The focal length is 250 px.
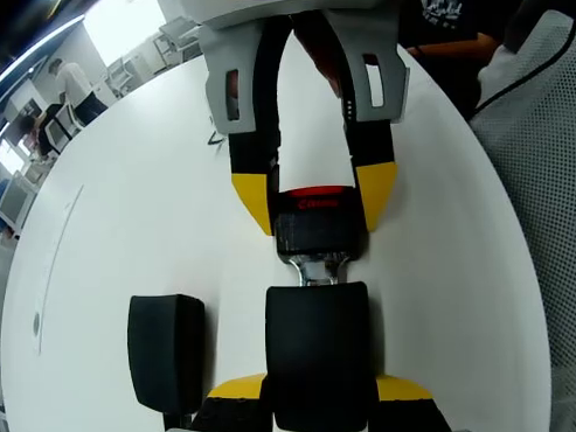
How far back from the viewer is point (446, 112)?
0.204 meters

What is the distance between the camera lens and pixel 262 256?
0.162 m

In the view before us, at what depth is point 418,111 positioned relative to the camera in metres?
0.211

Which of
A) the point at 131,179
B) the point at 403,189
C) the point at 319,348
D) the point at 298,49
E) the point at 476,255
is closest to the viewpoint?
the point at 319,348

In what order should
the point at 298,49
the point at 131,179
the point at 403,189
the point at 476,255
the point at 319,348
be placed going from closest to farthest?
the point at 319,348, the point at 476,255, the point at 403,189, the point at 131,179, the point at 298,49

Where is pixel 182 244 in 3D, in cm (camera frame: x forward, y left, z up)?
(18.5, 8.4, -2.0)

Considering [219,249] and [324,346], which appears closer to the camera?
[324,346]

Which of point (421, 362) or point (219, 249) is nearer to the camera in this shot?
point (421, 362)

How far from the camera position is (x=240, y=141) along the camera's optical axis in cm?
12.8

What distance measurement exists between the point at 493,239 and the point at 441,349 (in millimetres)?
86

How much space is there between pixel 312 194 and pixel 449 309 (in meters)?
0.106

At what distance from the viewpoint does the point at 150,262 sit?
18.6 centimetres

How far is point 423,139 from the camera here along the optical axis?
188mm

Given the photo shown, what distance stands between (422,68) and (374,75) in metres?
0.083

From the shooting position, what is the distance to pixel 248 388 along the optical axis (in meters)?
0.079

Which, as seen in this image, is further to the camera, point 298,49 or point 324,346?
point 298,49

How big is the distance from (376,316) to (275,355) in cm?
6.2

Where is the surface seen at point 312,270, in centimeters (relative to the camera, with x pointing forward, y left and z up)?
(13.5, -1.4, -3.0)

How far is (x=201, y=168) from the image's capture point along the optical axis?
0.230m

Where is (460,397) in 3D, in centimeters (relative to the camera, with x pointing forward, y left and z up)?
(8.3, -9.4, -9.7)

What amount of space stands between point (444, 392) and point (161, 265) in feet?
0.712

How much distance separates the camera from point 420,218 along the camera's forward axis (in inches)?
5.87

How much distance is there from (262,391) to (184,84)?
1.655 feet
